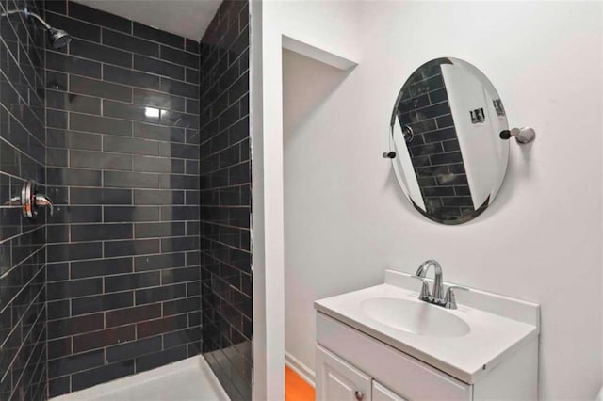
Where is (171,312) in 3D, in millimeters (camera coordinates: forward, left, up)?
(2170, 959, -821)

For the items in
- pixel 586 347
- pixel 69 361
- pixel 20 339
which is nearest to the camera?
pixel 586 347

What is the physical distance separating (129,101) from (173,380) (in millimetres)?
1964

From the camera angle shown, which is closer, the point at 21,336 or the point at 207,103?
the point at 21,336

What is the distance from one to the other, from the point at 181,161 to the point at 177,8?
1.01 m

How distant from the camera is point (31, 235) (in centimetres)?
143

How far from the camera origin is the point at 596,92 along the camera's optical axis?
0.91 metres

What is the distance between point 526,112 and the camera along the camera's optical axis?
3.50 feet

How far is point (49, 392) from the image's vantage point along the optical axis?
1.79 meters

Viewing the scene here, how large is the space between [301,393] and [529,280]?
155 cm

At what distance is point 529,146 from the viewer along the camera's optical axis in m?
1.06

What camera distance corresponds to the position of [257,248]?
146cm

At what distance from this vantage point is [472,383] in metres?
0.76

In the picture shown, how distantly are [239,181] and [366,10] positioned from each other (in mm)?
1222

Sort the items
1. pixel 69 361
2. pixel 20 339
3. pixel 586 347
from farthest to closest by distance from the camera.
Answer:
pixel 69 361 > pixel 20 339 > pixel 586 347

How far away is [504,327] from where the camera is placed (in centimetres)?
102

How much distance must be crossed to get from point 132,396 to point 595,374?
2343 millimetres

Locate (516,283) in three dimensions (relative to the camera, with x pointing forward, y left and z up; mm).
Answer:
(1086, -792, -307)

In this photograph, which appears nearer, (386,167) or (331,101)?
(386,167)

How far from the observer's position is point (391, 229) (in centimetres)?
155

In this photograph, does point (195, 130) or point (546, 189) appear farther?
point (195, 130)

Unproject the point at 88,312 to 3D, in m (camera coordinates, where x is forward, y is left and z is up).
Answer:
(1.92, 1.39, -0.72)

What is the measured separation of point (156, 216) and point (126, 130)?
62 cm
